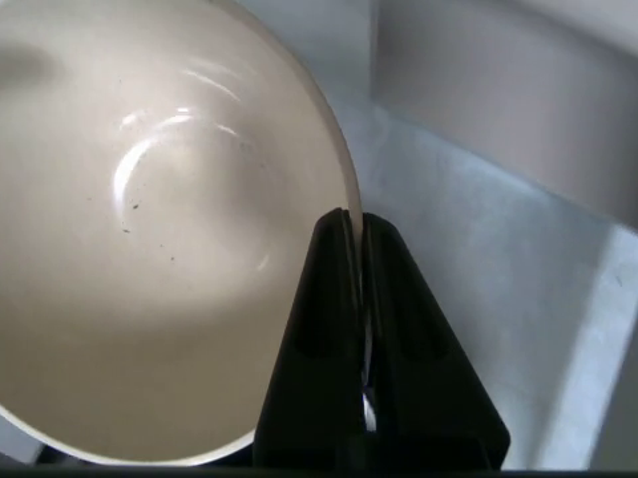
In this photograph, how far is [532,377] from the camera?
24.40 inches

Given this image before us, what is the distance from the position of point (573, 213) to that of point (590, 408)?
27.9 cm

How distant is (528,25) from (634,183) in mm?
221

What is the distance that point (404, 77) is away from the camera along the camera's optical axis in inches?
20.66

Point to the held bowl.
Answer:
(126, 227)

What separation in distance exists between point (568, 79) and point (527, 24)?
0.08m

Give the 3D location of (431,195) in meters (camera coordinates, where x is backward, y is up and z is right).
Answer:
(-0.640, 0.064, 0.166)

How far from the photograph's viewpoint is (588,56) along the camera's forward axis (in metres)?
0.49

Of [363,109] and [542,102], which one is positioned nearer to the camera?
[542,102]

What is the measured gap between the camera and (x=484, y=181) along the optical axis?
632mm

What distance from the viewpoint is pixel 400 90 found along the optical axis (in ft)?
1.74

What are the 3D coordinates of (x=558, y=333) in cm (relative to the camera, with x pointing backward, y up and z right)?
(-61.6, -13.6, 34.4)

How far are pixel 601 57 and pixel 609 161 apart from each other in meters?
0.12

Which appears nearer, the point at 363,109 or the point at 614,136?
the point at 614,136

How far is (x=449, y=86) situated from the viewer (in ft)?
1.69

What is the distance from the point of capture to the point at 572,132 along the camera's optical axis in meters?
0.50

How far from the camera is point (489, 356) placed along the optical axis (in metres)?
0.63
